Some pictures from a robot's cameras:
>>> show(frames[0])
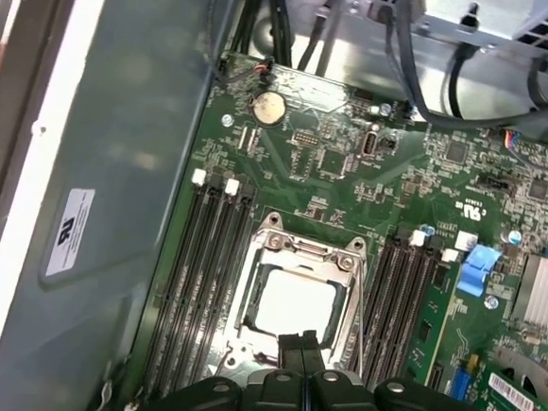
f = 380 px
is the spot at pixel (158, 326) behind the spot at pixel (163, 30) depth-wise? Yep.
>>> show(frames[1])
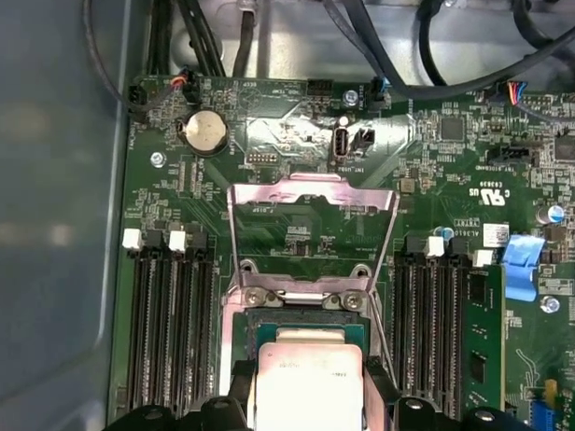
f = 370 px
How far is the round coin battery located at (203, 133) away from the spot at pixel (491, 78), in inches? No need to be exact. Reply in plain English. Taking depth into account, the round coin battery located at (203, 133) and the spot at pixel (491, 78) are 6 inches apart.
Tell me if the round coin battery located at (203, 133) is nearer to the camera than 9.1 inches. Yep.
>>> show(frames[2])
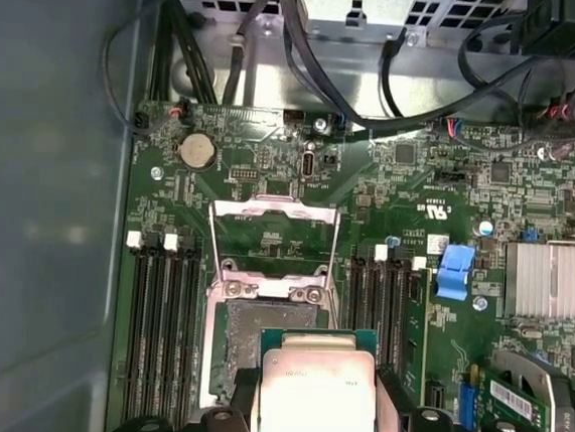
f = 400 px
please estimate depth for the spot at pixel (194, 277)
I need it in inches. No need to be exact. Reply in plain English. The range from the camera to the spot at pixel (194, 277) is 9 inches.
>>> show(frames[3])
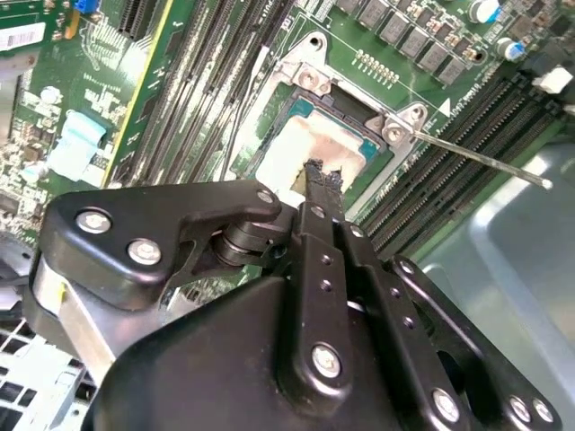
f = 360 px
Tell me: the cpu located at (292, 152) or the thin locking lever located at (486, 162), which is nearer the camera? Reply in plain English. Between the cpu located at (292, 152) and the thin locking lever located at (486, 162), the one that comes first in depth is the thin locking lever.
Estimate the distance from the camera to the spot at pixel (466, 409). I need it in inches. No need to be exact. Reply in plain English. From where the picture was taken, the spot at pixel (466, 409) is about 3 inches away.
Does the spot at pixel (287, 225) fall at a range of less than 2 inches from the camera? Nope.
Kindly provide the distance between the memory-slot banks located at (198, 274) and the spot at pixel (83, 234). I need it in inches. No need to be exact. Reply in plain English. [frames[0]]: Taking depth into account, the memory-slot banks located at (198, 274) and the spot at pixel (83, 234) are 4 inches apart.
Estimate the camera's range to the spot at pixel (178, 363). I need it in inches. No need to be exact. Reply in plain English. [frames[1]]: Measured from the camera, the spot at pixel (178, 363) is 7 inches away.
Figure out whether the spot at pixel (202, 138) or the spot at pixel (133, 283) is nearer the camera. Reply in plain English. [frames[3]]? For the spot at pixel (133, 283) versus the spot at pixel (202, 138), closer to the camera is the spot at pixel (133, 283).
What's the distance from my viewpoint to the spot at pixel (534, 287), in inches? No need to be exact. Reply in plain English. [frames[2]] The distance between the lens and the spot at pixel (534, 287) is 9 inches.
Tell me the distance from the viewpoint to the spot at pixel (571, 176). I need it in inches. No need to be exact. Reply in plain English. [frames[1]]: Relative to the camera, the spot at pixel (571, 176) sits at a depth of 7 inches.
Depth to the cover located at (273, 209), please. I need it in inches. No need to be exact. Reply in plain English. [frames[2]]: The distance from the camera to the cover located at (273, 209) is 9 inches.
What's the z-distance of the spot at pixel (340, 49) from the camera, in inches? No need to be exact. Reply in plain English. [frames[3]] The spot at pixel (340, 49) is at a depth of 6 inches.
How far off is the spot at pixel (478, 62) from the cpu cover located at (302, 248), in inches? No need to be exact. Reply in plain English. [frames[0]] The real-world distance between the cpu cover located at (302, 248) and the spot at pixel (478, 62) is approximately 7 inches.
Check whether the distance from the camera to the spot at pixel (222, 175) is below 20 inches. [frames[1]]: Yep.
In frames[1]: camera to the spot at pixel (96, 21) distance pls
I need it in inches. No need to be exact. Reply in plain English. The camera's distance to the spot at pixel (96, 21) comes out to 6 inches.
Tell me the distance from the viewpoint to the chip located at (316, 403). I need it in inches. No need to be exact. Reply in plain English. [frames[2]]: From the look of it, the chip located at (316, 403) is 6 inches from the camera.
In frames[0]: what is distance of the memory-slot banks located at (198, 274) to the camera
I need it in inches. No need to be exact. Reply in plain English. The picture puts the memory-slot banks located at (198, 274) at a depth of 9 inches.
